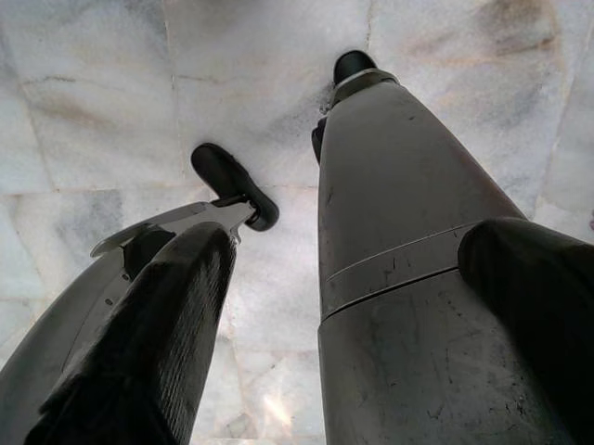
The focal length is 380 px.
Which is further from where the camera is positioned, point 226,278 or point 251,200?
point 251,200

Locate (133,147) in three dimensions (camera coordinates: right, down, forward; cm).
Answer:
(-29.4, -12.3, 65.9)

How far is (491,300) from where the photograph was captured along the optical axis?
85 millimetres

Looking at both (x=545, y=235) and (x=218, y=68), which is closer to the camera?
(x=545, y=235)

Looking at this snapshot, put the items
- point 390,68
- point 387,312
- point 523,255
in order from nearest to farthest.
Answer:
1. point 523,255
2. point 387,312
3. point 390,68

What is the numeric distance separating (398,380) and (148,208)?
0.694 meters

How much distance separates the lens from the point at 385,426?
81 millimetres

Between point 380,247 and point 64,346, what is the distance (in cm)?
24.4

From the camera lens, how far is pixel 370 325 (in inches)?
3.83

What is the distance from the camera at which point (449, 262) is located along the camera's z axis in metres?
0.100

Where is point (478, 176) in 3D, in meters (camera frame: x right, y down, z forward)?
(0.062, -0.014, 0.130)

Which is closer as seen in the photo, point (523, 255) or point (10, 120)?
point (523, 255)

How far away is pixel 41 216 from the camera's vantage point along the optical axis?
0.735 metres

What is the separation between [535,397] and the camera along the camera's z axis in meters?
0.073

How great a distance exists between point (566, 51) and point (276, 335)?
0.725 m

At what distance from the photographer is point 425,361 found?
87mm

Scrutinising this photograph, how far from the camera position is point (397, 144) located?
153 mm

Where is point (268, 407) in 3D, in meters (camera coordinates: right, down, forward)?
(-0.076, 0.476, 0.928)

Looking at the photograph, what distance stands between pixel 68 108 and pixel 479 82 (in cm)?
68.3

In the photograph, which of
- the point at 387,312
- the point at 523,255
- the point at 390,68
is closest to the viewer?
the point at 523,255

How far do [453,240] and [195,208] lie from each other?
46.4cm

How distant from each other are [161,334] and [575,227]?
0.817 m

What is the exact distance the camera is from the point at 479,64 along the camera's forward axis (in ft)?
1.878
